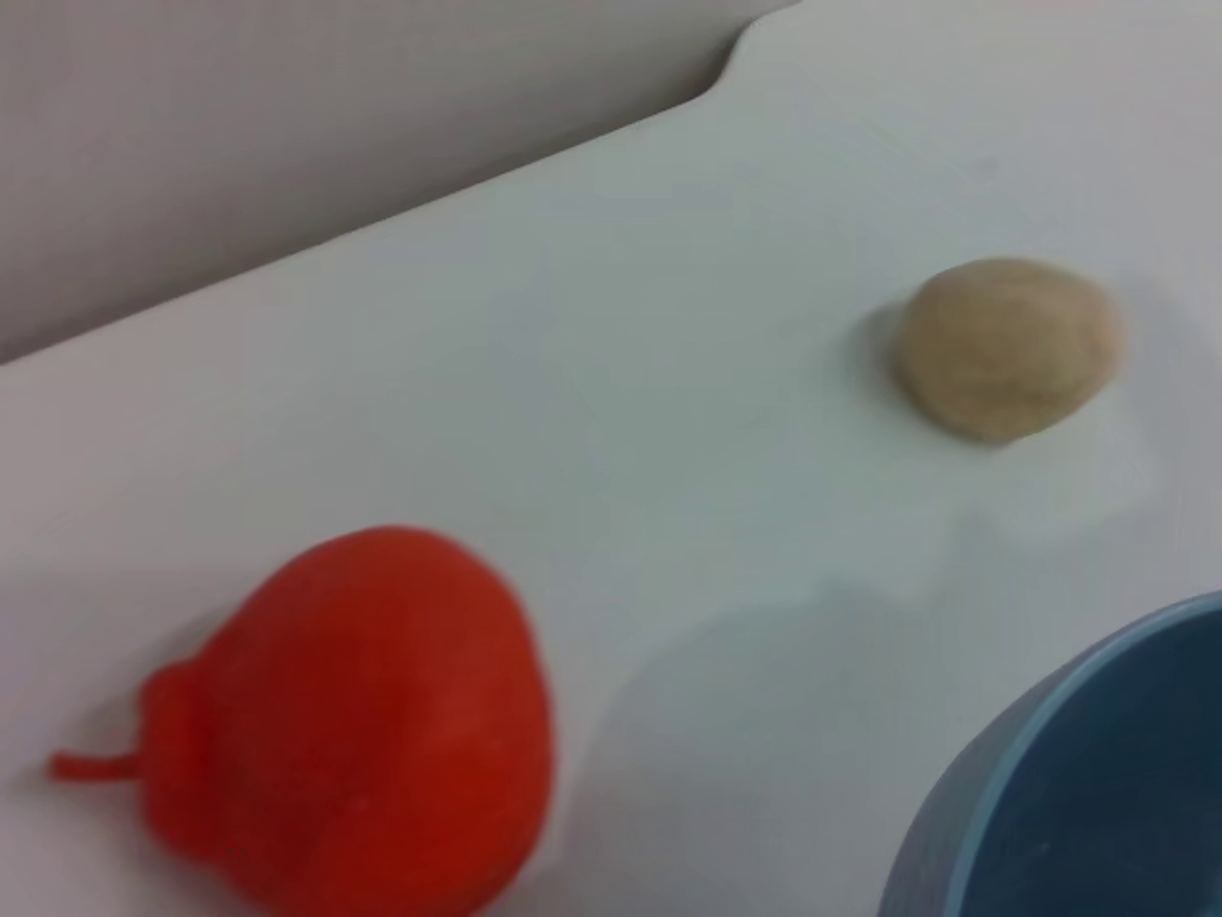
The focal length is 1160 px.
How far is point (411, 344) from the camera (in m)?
0.335
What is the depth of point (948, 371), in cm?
35.1
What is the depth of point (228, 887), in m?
0.250
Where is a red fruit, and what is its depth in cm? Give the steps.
Position in the image: (346, 753)
Edge pixels: (222, 870), (523, 620)
Size in the image = sqrt((523 - 222)**2 + (870 - 620)**2) = 391 px
Physical size ~ 7.7 cm
Distance = focal length * physical size / size in the image = 1160 * 7.7 / 391 = 22.8 cm
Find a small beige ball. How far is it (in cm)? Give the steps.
Position in the image: (1012, 342)
Edge pixels: (1010, 258), (1010, 440)
Size in the image = 440 - 258 = 182 px
Physical size ~ 5.6 cm
Distance = focal length * physical size / size in the image = 1160 * 5.6 / 182 = 35.7 cm
